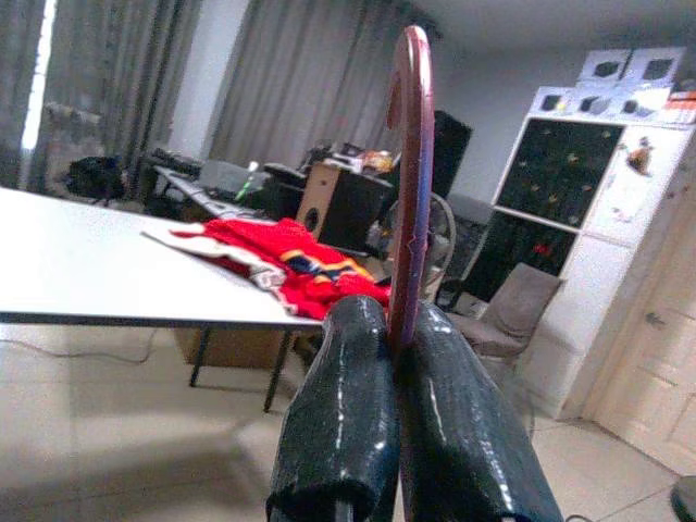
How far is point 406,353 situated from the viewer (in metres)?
0.077

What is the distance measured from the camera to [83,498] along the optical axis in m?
1.091

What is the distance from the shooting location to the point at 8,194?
102.6 cm

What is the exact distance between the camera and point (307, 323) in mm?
919

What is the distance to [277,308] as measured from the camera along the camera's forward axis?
939mm

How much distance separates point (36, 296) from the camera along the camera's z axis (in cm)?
63.0

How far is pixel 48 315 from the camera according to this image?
1.978 ft

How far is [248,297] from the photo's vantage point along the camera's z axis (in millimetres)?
942
